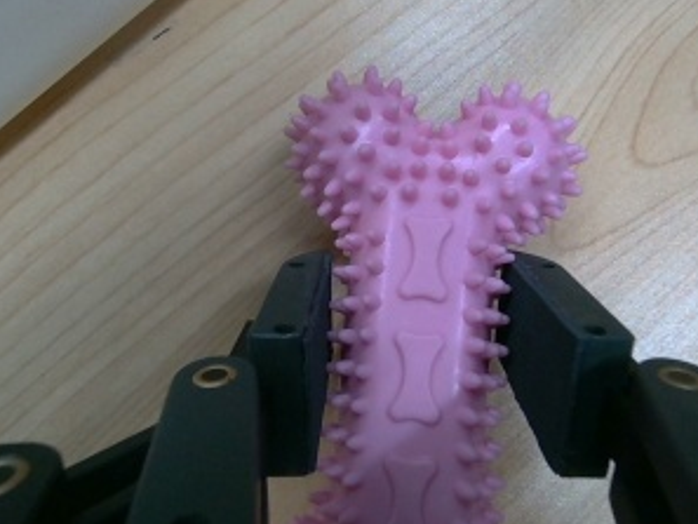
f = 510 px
The distance from the camera to point x=224, y=264 is 0.122 m.
Of point x=186, y=240 and point x=628, y=374, nearest the camera position is point x=628, y=374.
The segment joining point x=90, y=308 and point x=224, y=264 has a length of 0.033 m.
Point x=591, y=62 sits 0.126 m from the camera.
Depth comparison of point x=90, y=308 and point x=363, y=297: the farther is point x=90, y=308.
Point x=349, y=222 lies at roughly 0.082 m from the camera.
As the crow flies, point x=186, y=240 to point x=363, y=297 is 0.062 m.
